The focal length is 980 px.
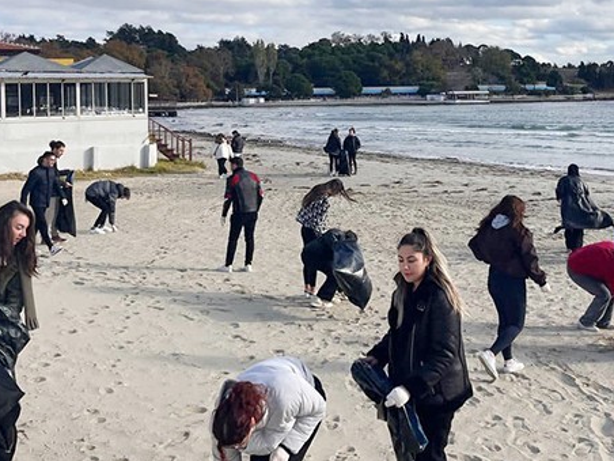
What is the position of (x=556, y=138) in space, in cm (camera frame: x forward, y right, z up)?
(5491, 1402, 519)

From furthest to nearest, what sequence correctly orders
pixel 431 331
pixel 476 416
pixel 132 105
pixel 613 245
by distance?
1. pixel 132 105
2. pixel 613 245
3. pixel 476 416
4. pixel 431 331

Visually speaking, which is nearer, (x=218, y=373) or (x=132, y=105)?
(x=218, y=373)

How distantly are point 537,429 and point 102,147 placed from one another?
21.5 metres

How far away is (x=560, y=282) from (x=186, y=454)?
22.1 feet

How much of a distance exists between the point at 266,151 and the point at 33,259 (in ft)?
115

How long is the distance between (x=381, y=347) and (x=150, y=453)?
1844 mm

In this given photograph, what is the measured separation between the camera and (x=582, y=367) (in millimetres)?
7793

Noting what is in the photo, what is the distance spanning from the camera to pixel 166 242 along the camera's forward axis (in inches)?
543

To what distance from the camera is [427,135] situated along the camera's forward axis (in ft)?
194

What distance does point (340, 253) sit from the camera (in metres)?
9.05

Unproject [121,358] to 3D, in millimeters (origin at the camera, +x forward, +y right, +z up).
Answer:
(7754, -1468, -1012)

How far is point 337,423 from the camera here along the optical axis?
20.8ft

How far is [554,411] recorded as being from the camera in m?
6.69

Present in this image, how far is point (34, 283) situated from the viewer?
1053 centimetres

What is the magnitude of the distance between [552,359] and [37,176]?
7153 millimetres

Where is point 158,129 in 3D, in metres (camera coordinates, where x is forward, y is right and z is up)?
(34.45, -5.21, 3.52)

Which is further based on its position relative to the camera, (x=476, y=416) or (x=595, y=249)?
(x=595, y=249)

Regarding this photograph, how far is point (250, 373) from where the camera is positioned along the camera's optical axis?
13.2 feet

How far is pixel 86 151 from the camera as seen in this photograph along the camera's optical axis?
2616cm

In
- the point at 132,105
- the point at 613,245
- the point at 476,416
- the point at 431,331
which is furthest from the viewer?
the point at 132,105

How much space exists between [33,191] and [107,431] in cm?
681
